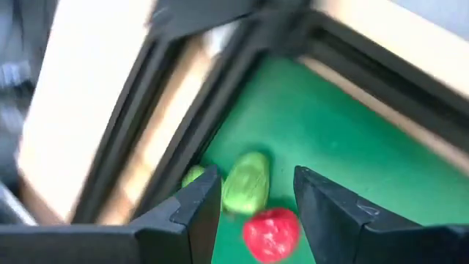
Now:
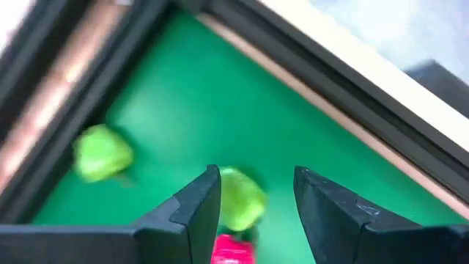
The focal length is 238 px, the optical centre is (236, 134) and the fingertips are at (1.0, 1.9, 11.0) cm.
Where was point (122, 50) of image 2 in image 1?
[223, 90]
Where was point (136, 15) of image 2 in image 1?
[230, 64]
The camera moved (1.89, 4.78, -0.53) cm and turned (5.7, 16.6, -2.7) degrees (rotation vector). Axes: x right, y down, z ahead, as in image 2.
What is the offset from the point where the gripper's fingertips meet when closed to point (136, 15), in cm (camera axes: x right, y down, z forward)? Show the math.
Same point in image 1: (230, 64)
Lens distortion: small
Without the rotation = (230, 64) rotated by (-5.7, -16.6, 2.7) degrees = (162, 85)
Parallax in y = 85 - 15 = 70 px
Pixels from centre = 85 - 134 = -49 px
Depth = (focal length · move down - pixels from centre · move ahead) / parallax = (238 · 4.78 - (-49) · (-0.53)) / 70 = (1137.64 - 25.97) / 70 = 1111.67 / 70 = 15.9 cm
Right of the camera = (x - centre x) · depth / focal length = (136 - 236) · 15.9 / 238 = -6.7 cm
Down from the camera = (y - centre y) · depth / focal length = (15 - 134) · 15.9 / 238 = -8.0 cm
Offset = (right, down, depth) - fingertips = (-6.7, -8.0, 15.9) - (1.0, 1.9, 11.0) = (-7.7, -9.9, 4.9) cm
Would closing now pinch that exact spot? no
